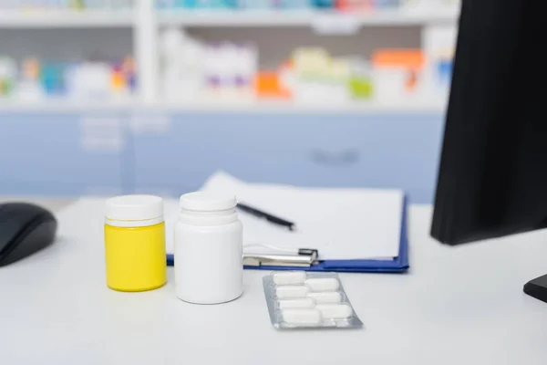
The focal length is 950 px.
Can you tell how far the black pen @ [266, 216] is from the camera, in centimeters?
approx. 95.0cm
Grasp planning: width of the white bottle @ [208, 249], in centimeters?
approx. 5.4cm
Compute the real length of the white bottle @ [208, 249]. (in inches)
approx. 3.5in
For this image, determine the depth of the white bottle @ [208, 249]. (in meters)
approx. 0.758m
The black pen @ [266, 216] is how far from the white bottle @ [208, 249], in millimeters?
approx. 198mm
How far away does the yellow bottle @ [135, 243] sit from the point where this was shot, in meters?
approx. 0.788m
